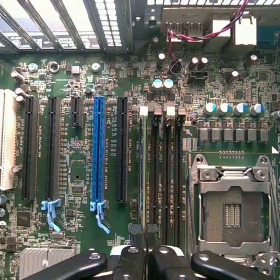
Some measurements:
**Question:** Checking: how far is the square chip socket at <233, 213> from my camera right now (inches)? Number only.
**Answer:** 7.8

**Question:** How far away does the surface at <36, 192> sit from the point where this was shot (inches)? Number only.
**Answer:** 7.9

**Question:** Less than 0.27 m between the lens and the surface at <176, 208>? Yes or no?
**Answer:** yes

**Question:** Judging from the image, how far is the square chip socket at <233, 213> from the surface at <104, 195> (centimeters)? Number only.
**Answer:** 11.2

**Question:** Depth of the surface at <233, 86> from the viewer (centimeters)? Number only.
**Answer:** 20.9

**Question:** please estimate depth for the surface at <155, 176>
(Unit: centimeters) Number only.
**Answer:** 20.0

